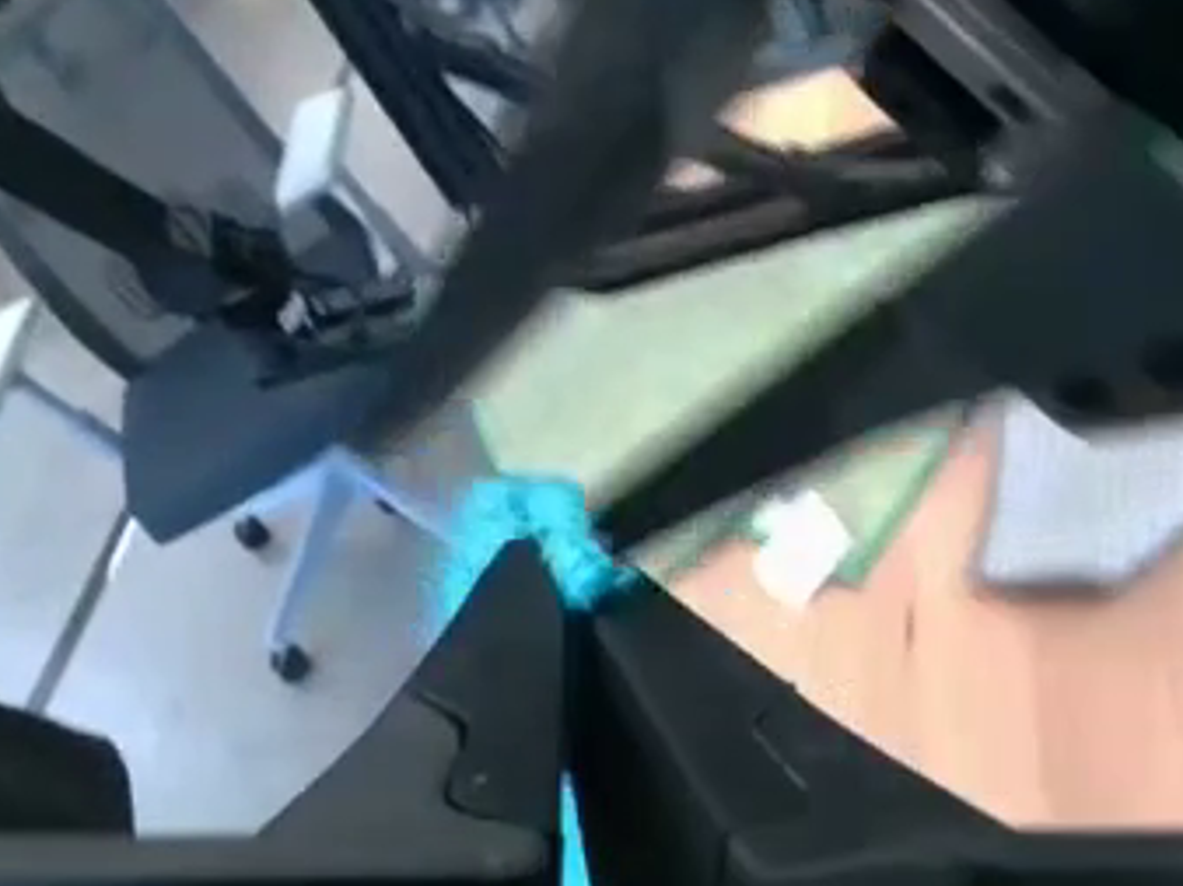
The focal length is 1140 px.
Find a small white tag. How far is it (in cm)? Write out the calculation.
Location: (803, 530)
Endpoints: (761, 581), (832, 509)
Span in the image = √((832 - 761)² + (581 - 509)²) = 101 px
True span ≈ 5.1 cm
Distance from the camera = focal length · true span / span in the image = 1140 · 5.1 / 101 = 57.6 cm
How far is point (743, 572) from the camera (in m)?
0.586
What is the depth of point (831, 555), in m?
0.560
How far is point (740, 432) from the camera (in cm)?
11.6
